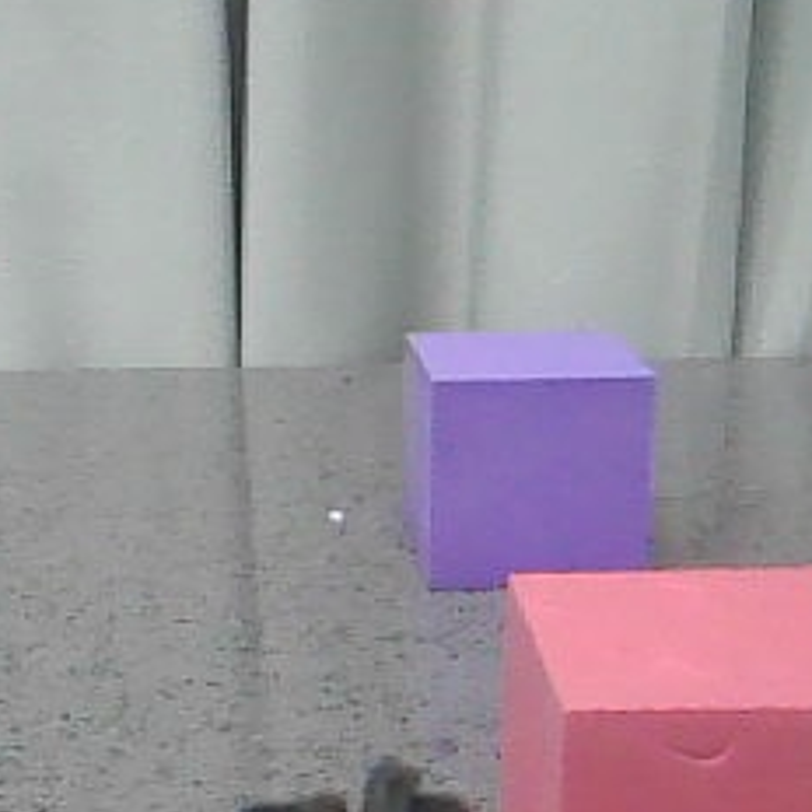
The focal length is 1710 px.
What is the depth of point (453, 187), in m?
0.716
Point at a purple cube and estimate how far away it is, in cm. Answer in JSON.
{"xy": [530, 470], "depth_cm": 46.6}
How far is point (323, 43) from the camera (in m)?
0.677
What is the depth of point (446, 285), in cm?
73.7
